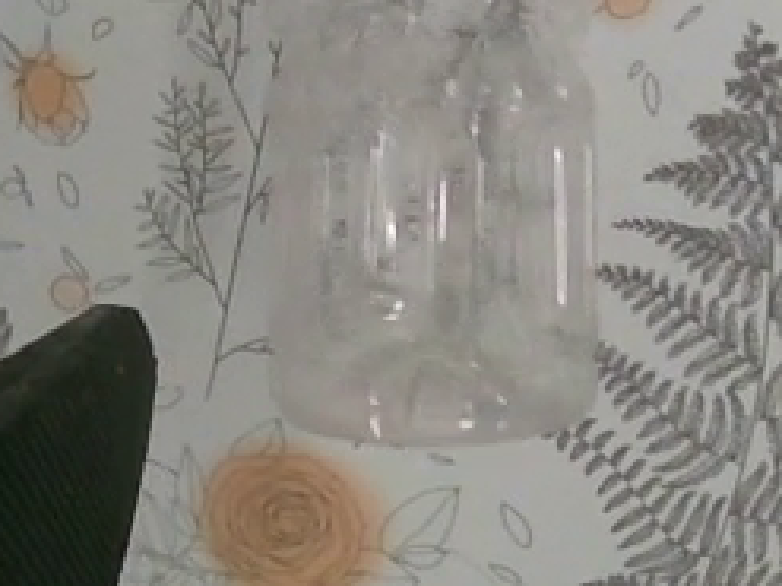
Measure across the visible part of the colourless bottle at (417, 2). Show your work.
Physical size: about 7.0 cm
Opposite edges: (269, 4), (586, 1)
Size in pixels = sqrt((586 - 269)^2 + (4 - 1)^2) = 317 px
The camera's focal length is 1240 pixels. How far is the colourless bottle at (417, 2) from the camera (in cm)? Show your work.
Distance = focal length * physical size / size in pixels = 1240 * 7.0 / 317 = 27.4 cm
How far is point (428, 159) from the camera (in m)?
0.280
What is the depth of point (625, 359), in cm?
28.6
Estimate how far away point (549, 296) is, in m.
0.285
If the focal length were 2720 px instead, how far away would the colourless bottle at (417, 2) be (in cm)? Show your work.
Distance = focal length * physical size / size in pixels = 2720 * 7.0 / 317 = 60.1 cm
